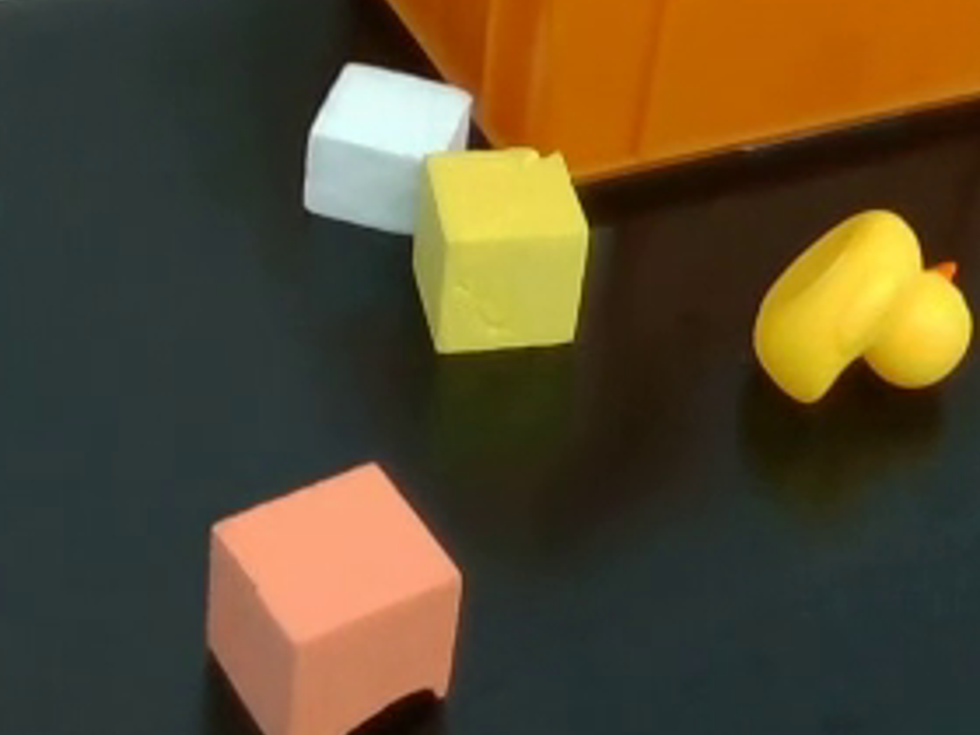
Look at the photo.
Q: is the orange cube at (337, 596) too wide for a gripper opening of 7.3 centimeters?
1: No 2: Yes
A: 1
Q: left or right: which way should the orange cube at (337, 596) move to be centred horizontally in the shot?
1: right 2: left
A: 1
